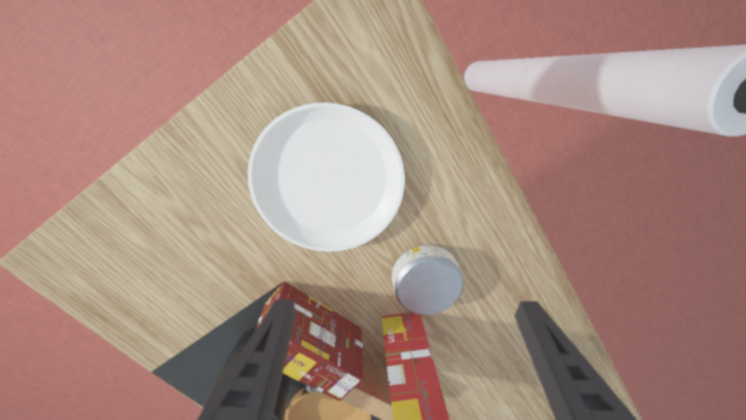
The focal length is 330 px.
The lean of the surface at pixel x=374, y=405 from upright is 88 deg.
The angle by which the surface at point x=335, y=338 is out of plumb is 0 deg.
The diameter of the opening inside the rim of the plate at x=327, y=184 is 157 mm.
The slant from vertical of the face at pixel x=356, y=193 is 90 deg.
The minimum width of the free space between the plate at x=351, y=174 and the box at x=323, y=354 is 66 mm.
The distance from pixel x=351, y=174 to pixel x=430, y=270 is 143 mm.
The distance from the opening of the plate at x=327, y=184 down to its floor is 15 mm.
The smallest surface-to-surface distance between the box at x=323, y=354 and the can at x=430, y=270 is 77 mm.
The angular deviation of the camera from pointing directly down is 23 deg.
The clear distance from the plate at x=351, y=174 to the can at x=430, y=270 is 49 mm.
